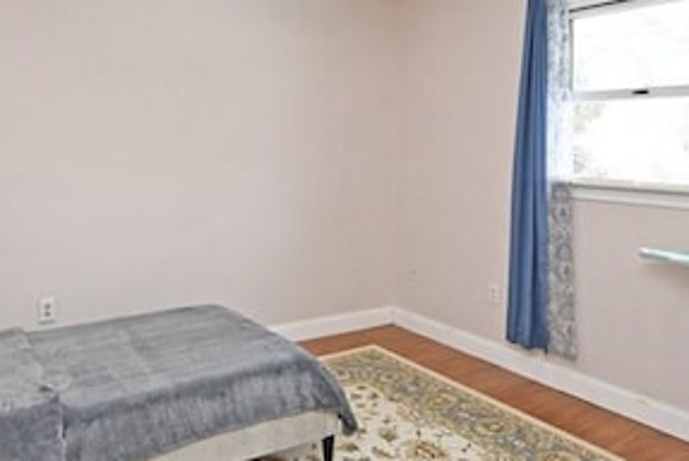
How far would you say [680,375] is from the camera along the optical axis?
3.27m

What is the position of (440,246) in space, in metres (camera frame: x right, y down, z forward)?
(0.64, 0.07, 4.42)

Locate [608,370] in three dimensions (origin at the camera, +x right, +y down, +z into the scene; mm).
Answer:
(1372, 709, 3545)

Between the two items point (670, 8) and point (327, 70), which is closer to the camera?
point (670, 8)

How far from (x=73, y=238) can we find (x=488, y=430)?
2.44 m

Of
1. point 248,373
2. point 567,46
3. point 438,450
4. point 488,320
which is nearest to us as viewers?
point 248,373

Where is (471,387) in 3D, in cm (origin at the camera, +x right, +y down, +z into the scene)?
(69, 87, 370)

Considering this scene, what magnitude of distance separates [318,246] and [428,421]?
1.54m

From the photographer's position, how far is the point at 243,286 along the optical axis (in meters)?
4.03

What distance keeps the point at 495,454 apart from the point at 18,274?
259cm

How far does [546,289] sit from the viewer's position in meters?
3.70

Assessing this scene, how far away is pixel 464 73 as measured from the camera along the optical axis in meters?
4.05

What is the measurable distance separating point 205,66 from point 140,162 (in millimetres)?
760

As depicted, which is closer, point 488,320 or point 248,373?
point 248,373

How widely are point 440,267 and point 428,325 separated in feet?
1.47

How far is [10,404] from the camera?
6.42ft

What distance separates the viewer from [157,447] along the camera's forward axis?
7.23ft

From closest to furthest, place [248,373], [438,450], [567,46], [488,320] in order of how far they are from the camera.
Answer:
[248,373] → [438,450] → [567,46] → [488,320]

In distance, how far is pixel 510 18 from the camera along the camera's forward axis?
371cm

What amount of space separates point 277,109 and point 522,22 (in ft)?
5.44

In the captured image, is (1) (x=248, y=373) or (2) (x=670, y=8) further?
(2) (x=670, y=8)

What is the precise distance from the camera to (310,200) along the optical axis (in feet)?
14.0

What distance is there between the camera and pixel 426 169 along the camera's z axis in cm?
446
